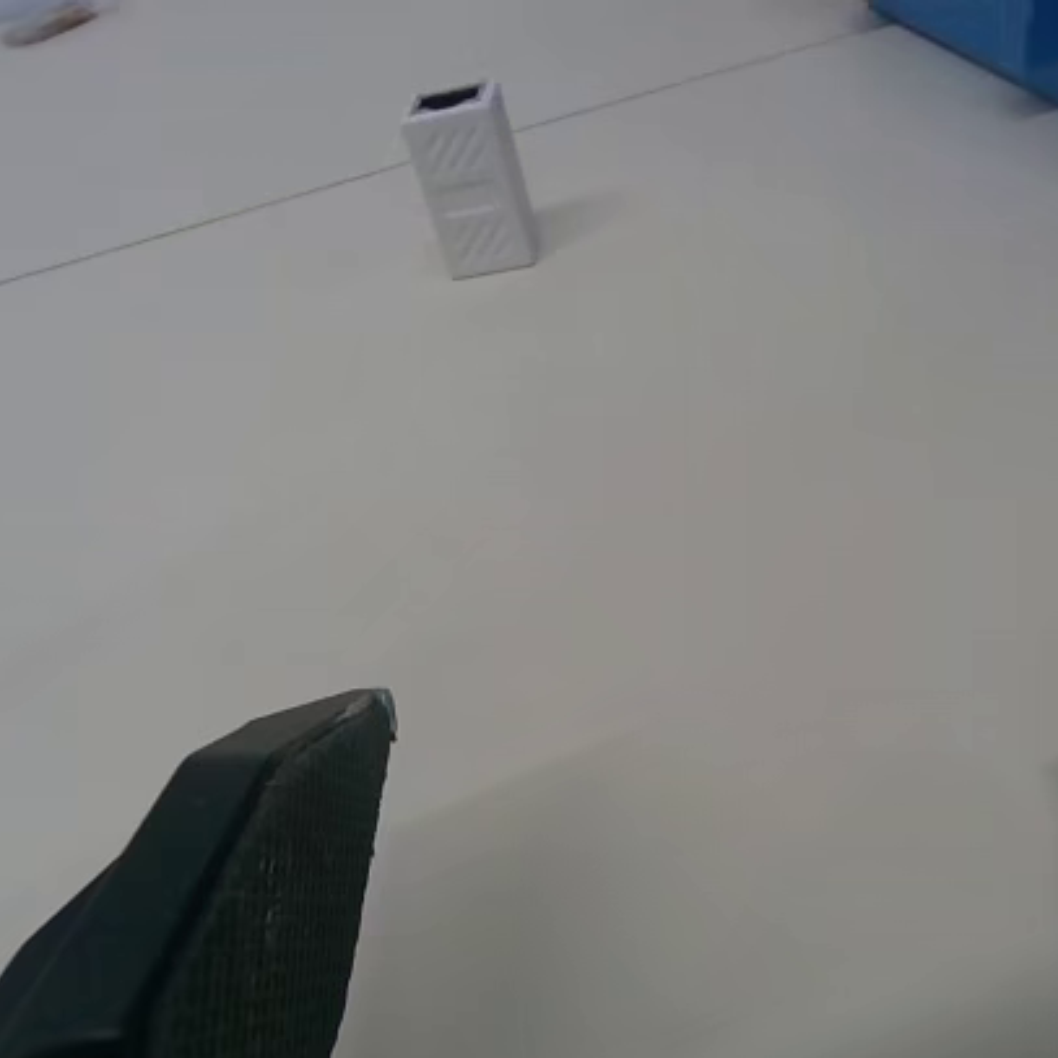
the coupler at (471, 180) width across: 2 centimeters
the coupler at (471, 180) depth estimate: 21 centimeters
